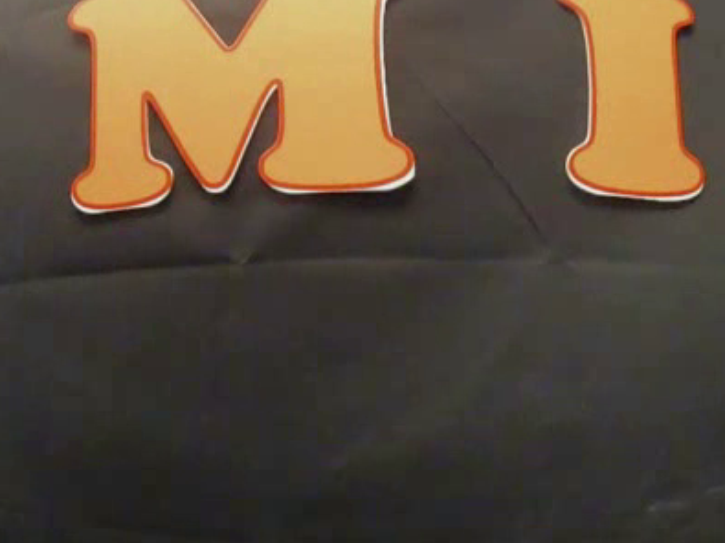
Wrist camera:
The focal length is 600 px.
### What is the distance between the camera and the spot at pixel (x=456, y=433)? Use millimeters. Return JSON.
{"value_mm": 639}

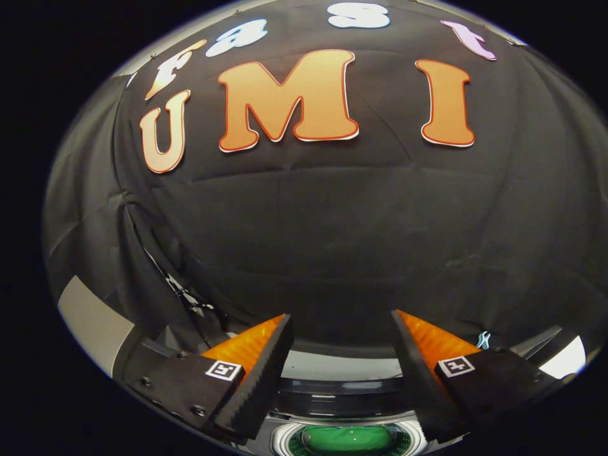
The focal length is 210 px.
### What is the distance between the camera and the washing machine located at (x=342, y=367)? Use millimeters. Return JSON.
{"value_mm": 786}

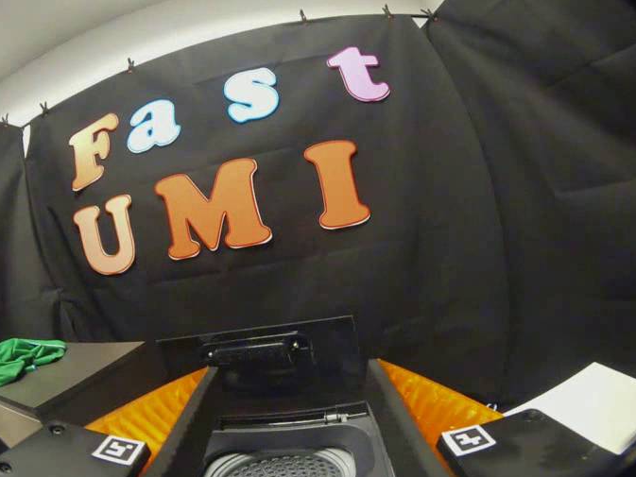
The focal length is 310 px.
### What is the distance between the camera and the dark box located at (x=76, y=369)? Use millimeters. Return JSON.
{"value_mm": 362}

